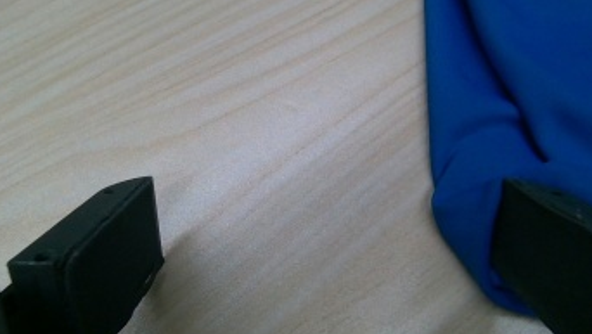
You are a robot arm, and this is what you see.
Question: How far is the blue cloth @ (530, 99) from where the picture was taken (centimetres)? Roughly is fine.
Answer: 12

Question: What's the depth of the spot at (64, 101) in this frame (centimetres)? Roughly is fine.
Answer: 13

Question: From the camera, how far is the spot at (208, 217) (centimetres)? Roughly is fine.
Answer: 11

